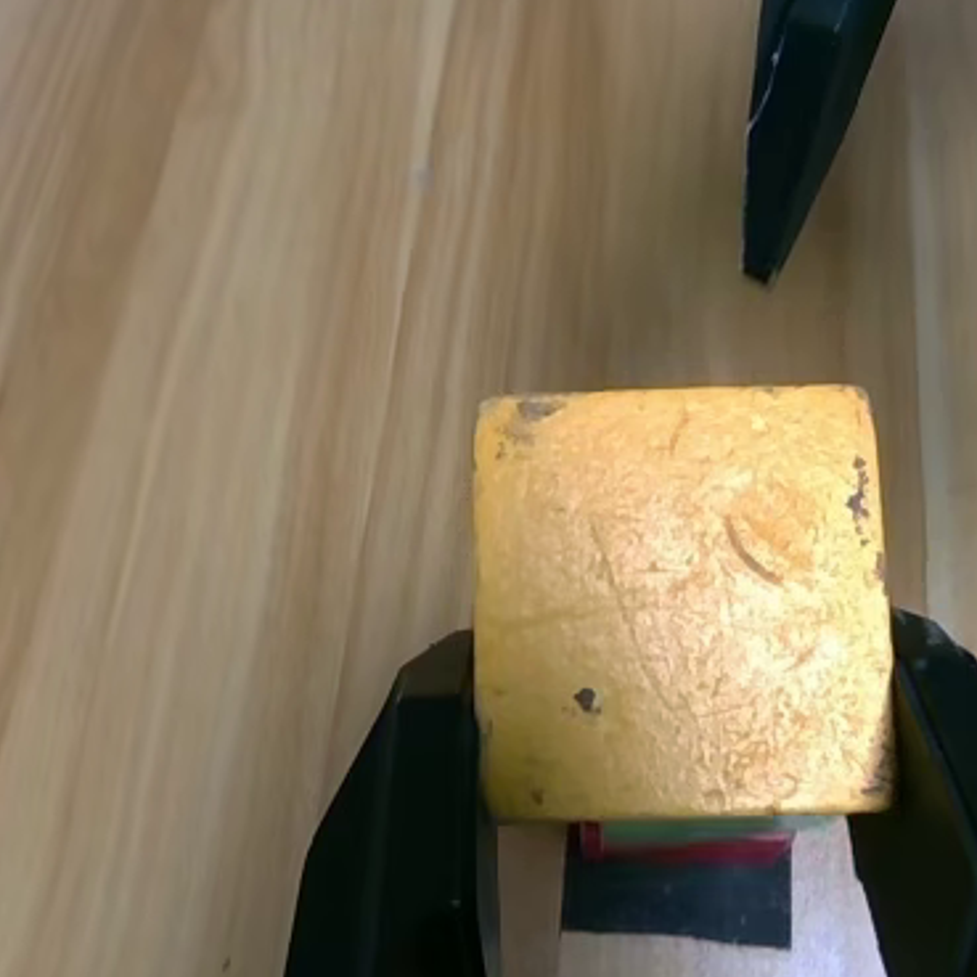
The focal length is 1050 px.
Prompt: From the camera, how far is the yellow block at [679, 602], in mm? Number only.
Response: 102

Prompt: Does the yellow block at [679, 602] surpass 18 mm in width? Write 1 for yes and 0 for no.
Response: 1

